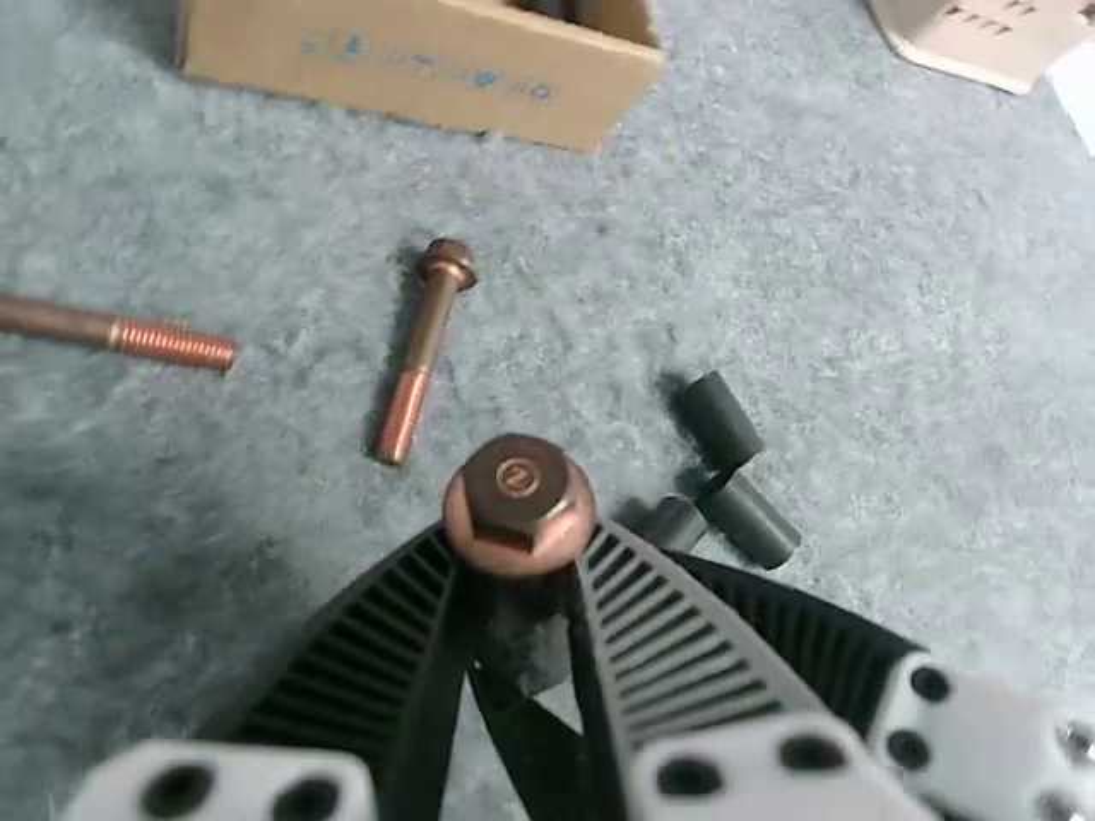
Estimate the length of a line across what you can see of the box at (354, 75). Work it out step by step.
True size ≈ 15.2 cm
Edges: (187, 75), (656, 75)
Apparent size = 656 − 187 = 469 px
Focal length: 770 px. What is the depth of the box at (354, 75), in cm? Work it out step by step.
Distance from the camera = focal length × true size / apparent size = 770 × 15.2 / 469 = 25.0 cm
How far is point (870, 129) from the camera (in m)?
0.382
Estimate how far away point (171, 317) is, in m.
0.205
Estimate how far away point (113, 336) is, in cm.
19.1
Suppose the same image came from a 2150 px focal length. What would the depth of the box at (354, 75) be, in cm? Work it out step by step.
Distance from the camera = focal length × true size / apparent size = 2150 × 15.2 / 469 = 69.7 cm
